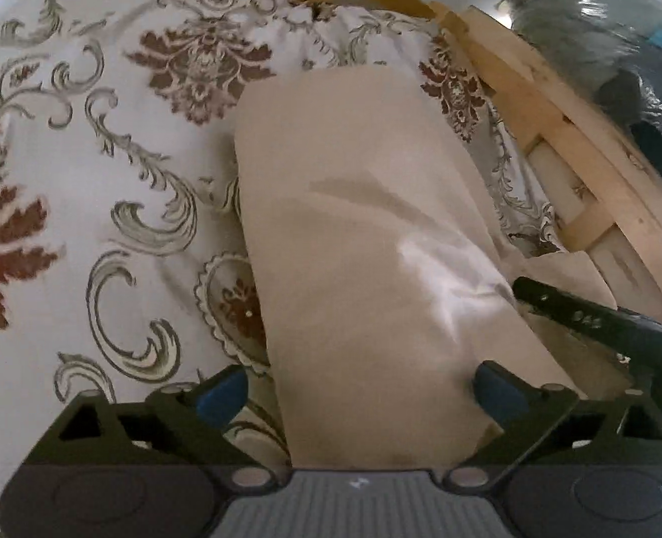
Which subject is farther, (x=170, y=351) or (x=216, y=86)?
(x=216, y=86)

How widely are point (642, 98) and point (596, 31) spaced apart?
123 millimetres

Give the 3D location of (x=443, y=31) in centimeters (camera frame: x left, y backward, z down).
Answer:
(-18.5, -52.6, -41.6)

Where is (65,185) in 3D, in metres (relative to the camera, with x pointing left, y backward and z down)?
(0.165, -0.182, -0.052)

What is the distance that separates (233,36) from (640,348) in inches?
18.53

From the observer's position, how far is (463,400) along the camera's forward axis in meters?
0.126

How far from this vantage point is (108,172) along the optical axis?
209mm

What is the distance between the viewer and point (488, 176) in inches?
19.31

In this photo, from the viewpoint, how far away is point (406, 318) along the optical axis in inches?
5.64

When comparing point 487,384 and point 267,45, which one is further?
point 267,45

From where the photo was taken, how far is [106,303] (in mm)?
161

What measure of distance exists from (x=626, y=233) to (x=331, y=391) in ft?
1.603

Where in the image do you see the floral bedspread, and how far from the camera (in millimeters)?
(82, 143), 206 millimeters

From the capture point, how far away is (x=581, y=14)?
35.6 centimetres

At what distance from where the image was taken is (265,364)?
0.644ft

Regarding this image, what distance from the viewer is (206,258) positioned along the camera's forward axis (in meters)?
0.219

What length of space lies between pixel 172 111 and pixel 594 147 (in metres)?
0.553

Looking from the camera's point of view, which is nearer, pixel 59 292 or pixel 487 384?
pixel 487 384

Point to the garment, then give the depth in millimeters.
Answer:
(372, 243), 164 millimeters
